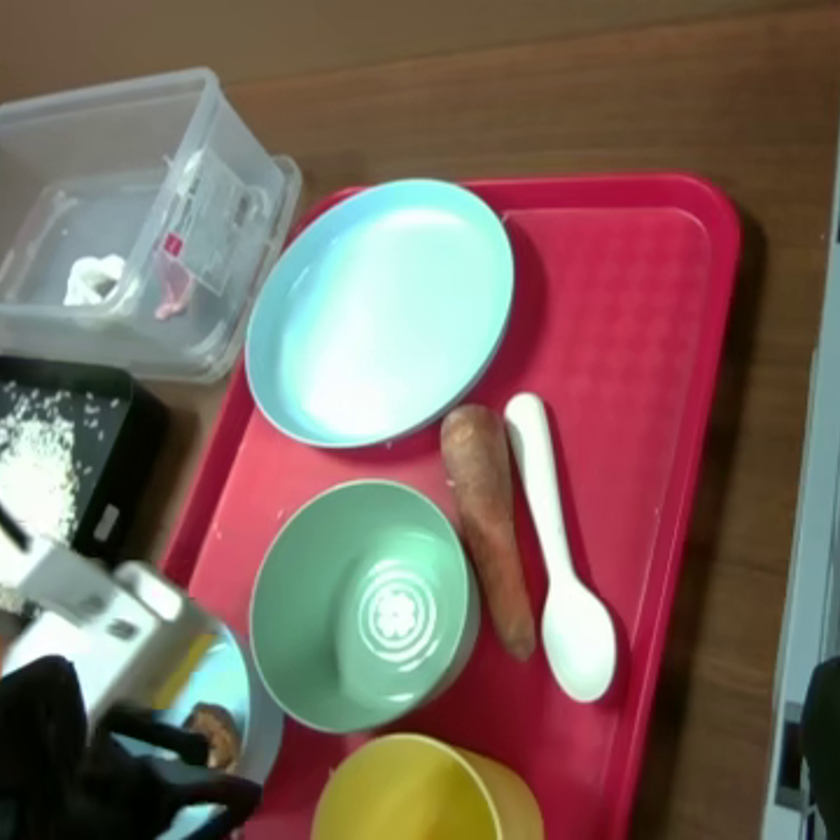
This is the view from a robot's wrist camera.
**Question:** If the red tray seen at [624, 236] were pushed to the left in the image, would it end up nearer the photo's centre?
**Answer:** yes

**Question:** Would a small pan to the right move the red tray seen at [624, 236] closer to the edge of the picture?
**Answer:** no

